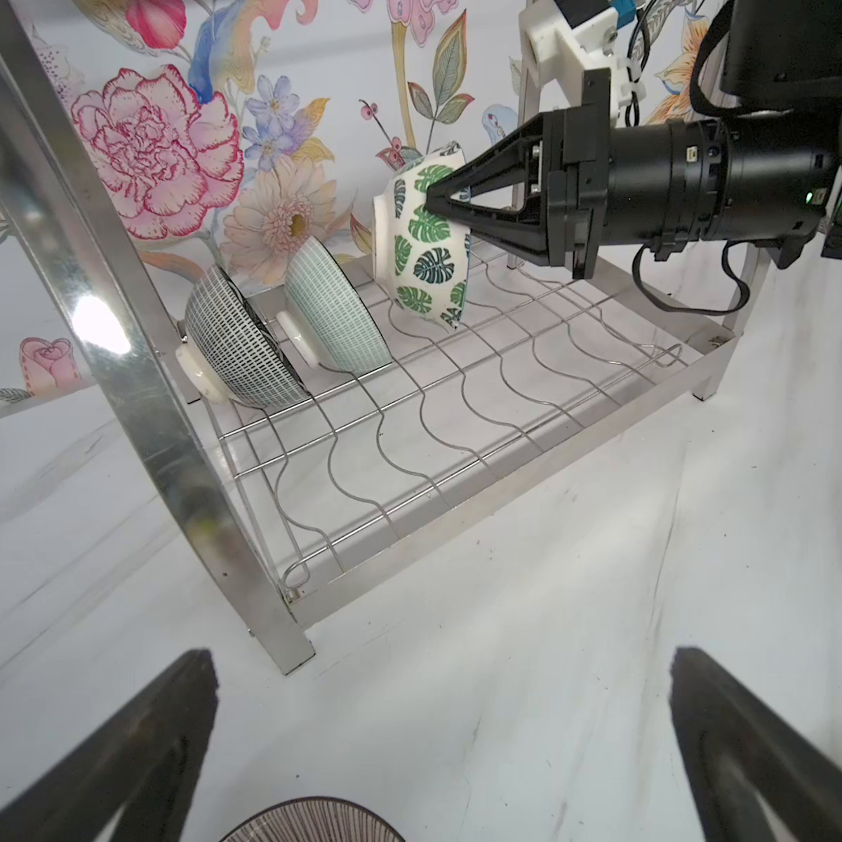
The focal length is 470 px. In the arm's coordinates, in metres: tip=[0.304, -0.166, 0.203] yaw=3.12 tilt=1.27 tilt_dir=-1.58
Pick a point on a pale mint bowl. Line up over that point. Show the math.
Pale mint bowl: at (335, 313)
Spot straight below the gripper: (461, 831)
Error right in the image ~ -0.079 m
Error up in the image ~ 0.261 m
Image right, in the arm's axes = (cos(yaw), sin(yaw)) = (cos(3.12), sin(3.12)) = (-1.000, 0.022)
Image up, in the arm's axes = (-sin(yaw), cos(yaw)) = (-0.022, -1.000)
Move = error right * image right + error up * image up = -0.079 * (-1.000, 0.022) + 0.261 * (-0.022, -1.000) = (0.073, -0.263) m
Goal = tip + move = (0.304, -0.166) + (0.073, -0.263) = (0.377, -0.429) m
Length of the move = sqrt(0.073**2 + (-0.263)**2) = 0.273 m
Already lined up (within 0.02 m)? 0.273 >= 0.02, so no
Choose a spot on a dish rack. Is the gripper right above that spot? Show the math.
Dish rack: at (119, 349)
Spot straight below the gripper: (461, 831)
Error right in the image ~ -0.112 m
Error up in the image ~ 0.103 m
Image right, in the arm's axes = (cos(yaw), sin(yaw)) = (cos(3.12), sin(3.12)) = (-1.000, 0.022)
Image up, in the arm's axes = (-sin(yaw), cos(yaw)) = (-0.022, -1.000)
Move = error right * image right + error up * image up = -0.112 * (-1.000, 0.022) + 0.103 * (-0.022, -1.000) = (0.110, -0.105) m
Goal = tip + move = (0.304, -0.166) + (0.110, -0.105) = (0.414, -0.271) m
Length of the move = sqrt(0.110**2 + (-0.105)**2) = 0.152 m
Lined up (within 0.02 m)? 0.152 >= 0.02, so no
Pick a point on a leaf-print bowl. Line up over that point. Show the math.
Leaf-print bowl: at (426, 262)
Spot straight below the gripper: (461, 831)
Error right in the image ~ -0.009 m
Error up in the image ~ 0.242 m
Image right, in the arm's axes = (cos(yaw), sin(yaw)) = (cos(3.12), sin(3.12)) = (-1.000, 0.022)
Image up, in the arm's axes = (-sin(yaw), cos(yaw)) = (-0.022, -1.000)
Move = error right * image right + error up * image up = -0.009 * (-1.000, 0.022) + 0.242 * (-0.022, -1.000) = (0.004, -0.242) m
Goal = tip + move = (0.304, -0.166) + (0.004, -0.242) = (0.308, -0.408) m
Length of the move = sqrt(0.004**2 + (-0.242)**2) = 0.242 m
Already lined up (within 0.02 m)? 0.242 >= 0.02, so no
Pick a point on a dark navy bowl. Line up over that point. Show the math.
Dark navy bowl: at (237, 349)
Spot straight below the gripper: (461, 831)
Error right in the image ~ -0.139 m
Error up in the image ~ 0.222 m
Image right, in the arm's axes = (cos(yaw), sin(yaw)) = (cos(3.12), sin(3.12)) = (-1.000, 0.022)
Image up, in the arm's axes = (-sin(yaw), cos(yaw)) = (-0.022, -1.000)
Move = error right * image right + error up * image up = -0.139 * (-1.000, 0.022) + 0.222 * (-0.022, -1.000) = (0.134, -0.225) m
Goal = tip + move = (0.304, -0.166) + (0.134, -0.225) = (0.438, -0.391) m
Length of the move = sqrt(0.134**2 + (-0.225)**2) = 0.262 m
Already lined up (within 0.02 m)? 0.262 >= 0.02, so no
